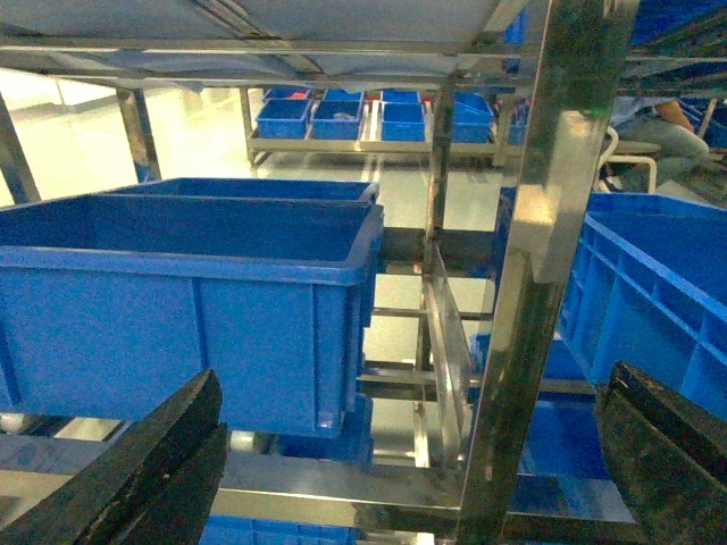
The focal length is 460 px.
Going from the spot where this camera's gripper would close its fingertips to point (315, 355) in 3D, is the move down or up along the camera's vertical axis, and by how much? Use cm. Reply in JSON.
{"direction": "down", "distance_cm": 4.0}

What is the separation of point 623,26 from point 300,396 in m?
0.349

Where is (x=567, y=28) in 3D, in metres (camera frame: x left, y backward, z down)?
(-0.084, -0.195, -0.109)

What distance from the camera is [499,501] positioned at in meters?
0.345

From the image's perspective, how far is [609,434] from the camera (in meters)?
0.098

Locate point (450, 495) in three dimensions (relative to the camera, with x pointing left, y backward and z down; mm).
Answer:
(-66, -380, 177)

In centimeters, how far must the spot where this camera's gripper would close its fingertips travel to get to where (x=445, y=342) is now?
55.4

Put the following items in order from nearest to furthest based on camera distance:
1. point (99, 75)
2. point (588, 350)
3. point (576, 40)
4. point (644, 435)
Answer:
point (644, 435), point (576, 40), point (588, 350), point (99, 75)

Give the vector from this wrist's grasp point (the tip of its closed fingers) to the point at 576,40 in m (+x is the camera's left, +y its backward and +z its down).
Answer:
(-0.080, -0.097, -0.128)

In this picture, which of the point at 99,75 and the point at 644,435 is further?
the point at 99,75

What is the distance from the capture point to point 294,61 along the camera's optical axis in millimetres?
567

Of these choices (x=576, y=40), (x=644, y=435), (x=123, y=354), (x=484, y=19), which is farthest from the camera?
(x=123, y=354)

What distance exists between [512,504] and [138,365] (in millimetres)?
349

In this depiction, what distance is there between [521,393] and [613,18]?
0.705 ft

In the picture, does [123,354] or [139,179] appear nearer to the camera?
[123,354]

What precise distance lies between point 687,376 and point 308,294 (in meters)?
0.295

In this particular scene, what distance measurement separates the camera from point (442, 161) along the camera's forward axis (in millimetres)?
971

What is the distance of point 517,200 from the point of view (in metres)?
0.240

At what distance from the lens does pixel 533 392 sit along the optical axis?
30.1cm

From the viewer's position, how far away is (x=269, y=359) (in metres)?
0.403

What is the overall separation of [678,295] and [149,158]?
1.016m

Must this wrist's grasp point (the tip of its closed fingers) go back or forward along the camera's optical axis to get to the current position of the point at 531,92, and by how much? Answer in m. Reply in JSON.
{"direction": "forward", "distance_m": 0.115}

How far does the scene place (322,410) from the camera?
42.2 centimetres

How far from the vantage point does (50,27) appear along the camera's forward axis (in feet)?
1.394

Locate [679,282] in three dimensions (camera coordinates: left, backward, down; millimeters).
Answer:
(-242, -358, -1)

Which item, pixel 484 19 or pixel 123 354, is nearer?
pixel 484 19

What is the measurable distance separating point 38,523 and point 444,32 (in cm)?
43.8
